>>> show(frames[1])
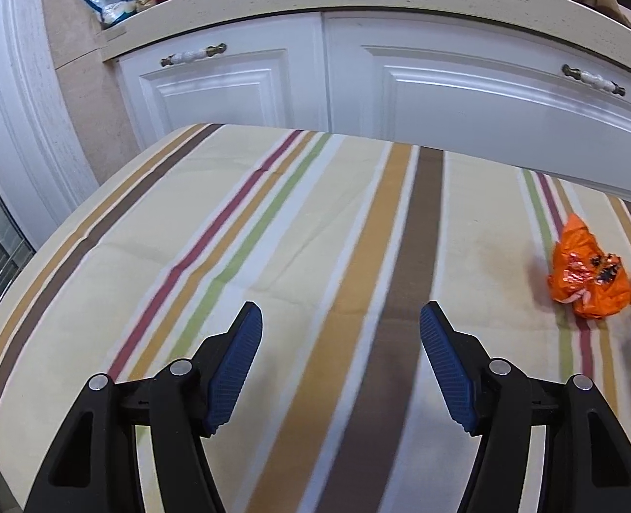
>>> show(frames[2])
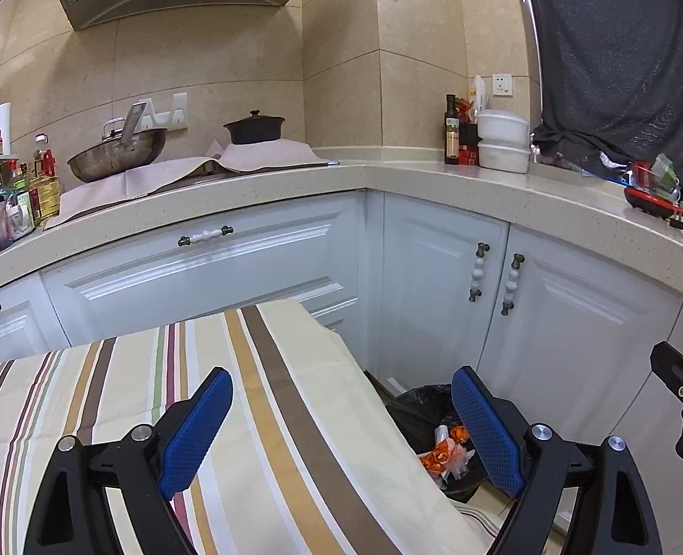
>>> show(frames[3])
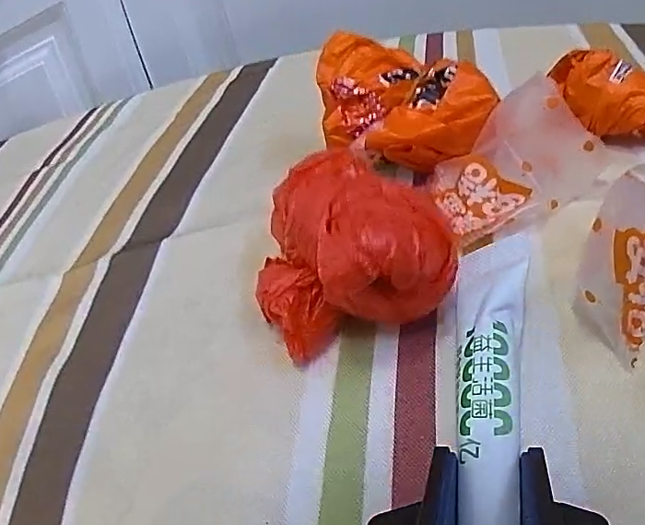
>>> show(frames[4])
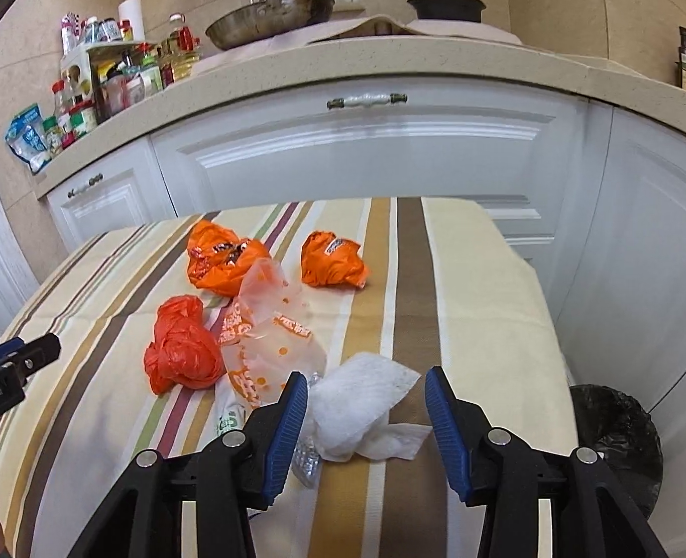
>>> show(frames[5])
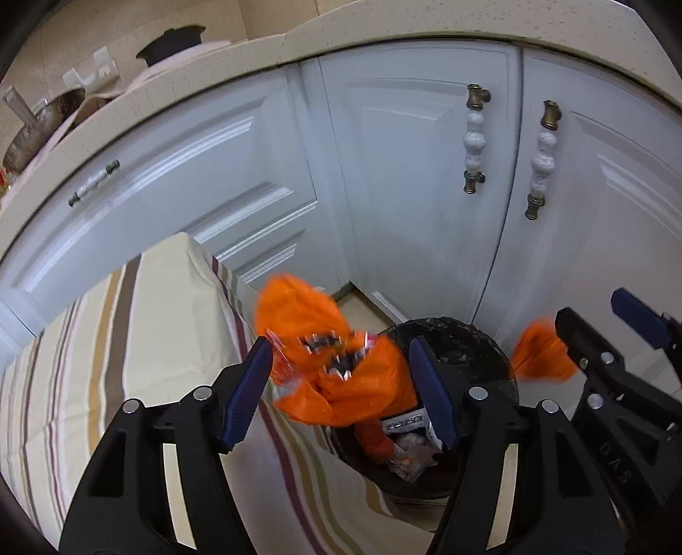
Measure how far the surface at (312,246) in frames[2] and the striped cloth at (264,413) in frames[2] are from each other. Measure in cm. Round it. about 49 cm
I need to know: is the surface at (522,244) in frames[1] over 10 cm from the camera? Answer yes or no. yes
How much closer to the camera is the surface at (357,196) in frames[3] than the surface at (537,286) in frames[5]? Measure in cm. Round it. 9 cm
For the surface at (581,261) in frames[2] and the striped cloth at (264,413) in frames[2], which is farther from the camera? the surface at (581,261) in frames[2]
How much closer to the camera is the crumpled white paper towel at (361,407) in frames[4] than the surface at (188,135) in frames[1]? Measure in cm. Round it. 29 cm
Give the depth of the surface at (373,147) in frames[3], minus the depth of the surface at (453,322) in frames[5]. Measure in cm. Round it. -15 cm
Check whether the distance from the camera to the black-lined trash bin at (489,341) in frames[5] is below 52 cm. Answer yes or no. yes
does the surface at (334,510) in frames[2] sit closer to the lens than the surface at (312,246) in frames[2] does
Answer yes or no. yes
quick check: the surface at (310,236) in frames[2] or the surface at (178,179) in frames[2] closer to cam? the surface at (178,179) in frames[2]
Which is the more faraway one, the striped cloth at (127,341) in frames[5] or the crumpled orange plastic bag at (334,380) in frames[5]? the striped cloth
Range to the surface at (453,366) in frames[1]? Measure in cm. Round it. about 8 cm
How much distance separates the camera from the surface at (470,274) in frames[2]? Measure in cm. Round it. about 56 cm
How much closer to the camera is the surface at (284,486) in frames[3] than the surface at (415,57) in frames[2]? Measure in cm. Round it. 61 cm
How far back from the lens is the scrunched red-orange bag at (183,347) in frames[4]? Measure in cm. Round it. about 16 cm
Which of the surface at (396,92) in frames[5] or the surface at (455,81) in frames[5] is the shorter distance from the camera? the surface at (455,81) in frames[5]
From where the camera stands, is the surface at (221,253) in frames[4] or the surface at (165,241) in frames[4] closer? the surface at (221,253) in frames[4]
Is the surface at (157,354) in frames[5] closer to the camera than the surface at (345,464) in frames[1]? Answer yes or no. no
